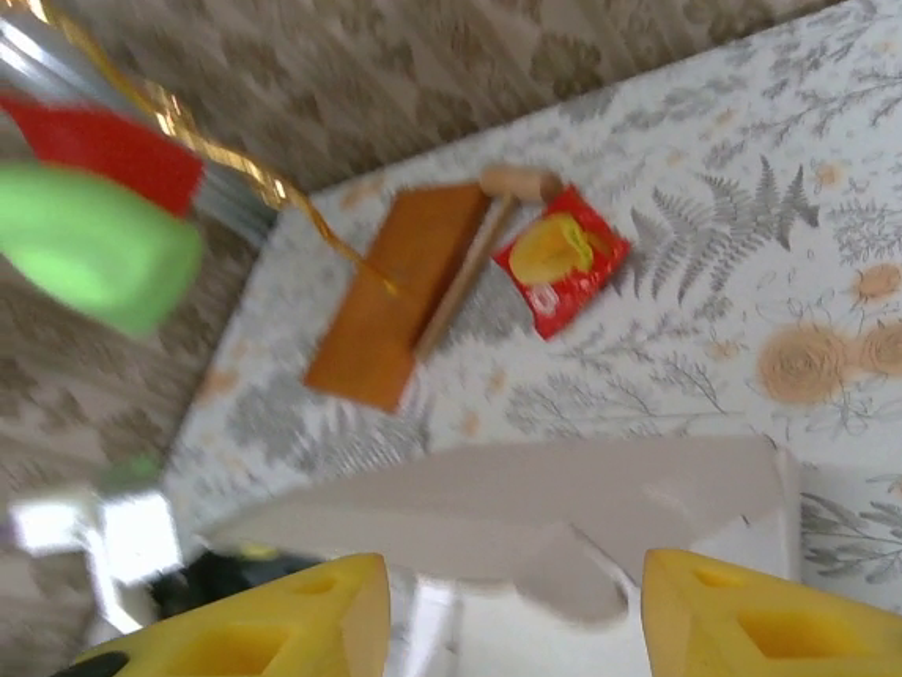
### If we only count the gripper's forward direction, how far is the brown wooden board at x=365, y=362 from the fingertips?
15.0 in

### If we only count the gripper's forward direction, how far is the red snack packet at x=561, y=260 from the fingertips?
13.6 in

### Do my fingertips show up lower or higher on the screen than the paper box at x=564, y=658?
higher

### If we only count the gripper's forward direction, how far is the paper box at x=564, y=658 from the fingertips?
5.7 in

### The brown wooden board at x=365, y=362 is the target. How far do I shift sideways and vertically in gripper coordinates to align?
left: 4.5 in, then down: 6.0 in

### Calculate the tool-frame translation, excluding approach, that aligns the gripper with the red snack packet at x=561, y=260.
right: 1.5 in, then down: 2.2 in

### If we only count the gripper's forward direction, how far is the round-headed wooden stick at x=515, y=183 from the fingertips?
16.7 in

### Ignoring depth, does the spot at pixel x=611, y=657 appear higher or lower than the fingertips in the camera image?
lower

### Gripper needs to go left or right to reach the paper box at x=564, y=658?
right

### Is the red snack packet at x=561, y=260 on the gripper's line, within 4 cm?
no

